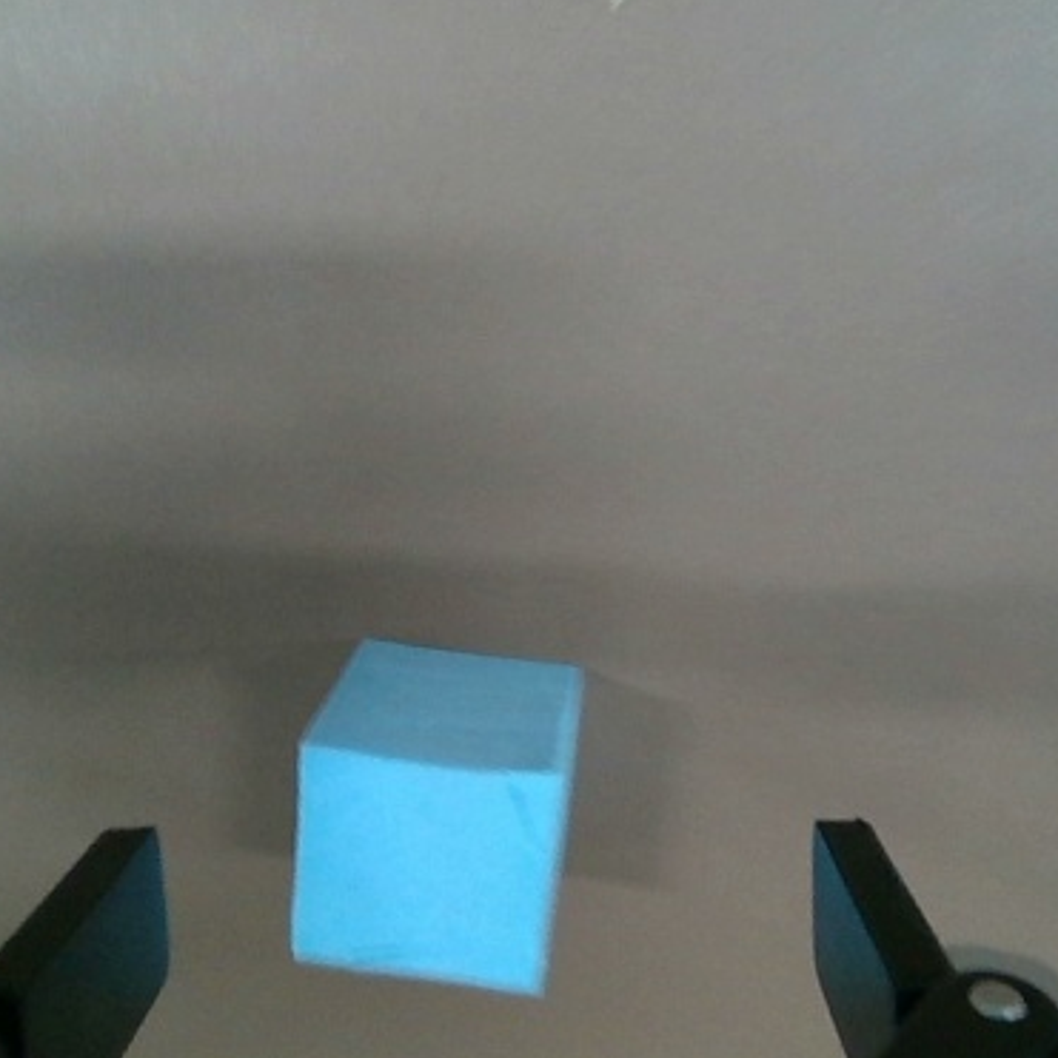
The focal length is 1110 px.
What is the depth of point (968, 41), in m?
0.25
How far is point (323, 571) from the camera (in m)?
0.30
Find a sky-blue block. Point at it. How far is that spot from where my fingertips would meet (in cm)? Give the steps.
Where the fingertips would meet: at (490, 845), depth ≈ 16.4 cm
Sky-blue block: at (437, 754), depth ≈ 24.2 cm
Forward = object depth - fingertip depth = 24.2 - 16.4 = 7.8 cm
Right of the fingertips ≈ -1.7 cm
Down from the fingertips ≈ 0.8 cm
Distance = √(forward² + right² + down²) = √(7.8² + (-1.7)² + 0.8²) = 8.0 cm
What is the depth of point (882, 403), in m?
0.28
